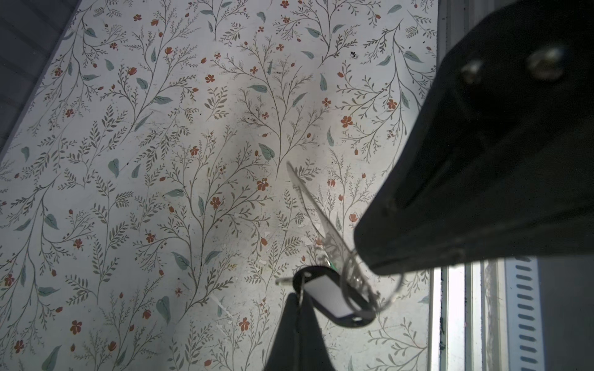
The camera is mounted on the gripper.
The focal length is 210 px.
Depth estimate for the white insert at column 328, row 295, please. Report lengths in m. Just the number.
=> 0.095
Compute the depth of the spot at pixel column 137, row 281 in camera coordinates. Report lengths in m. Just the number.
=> 0.298
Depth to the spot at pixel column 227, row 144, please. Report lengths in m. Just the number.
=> 0.339
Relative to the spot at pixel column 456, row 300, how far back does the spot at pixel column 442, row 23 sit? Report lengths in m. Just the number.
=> 0.095
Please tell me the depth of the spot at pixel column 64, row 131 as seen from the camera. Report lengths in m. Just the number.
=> 0.362
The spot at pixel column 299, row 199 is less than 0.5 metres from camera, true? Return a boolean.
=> True
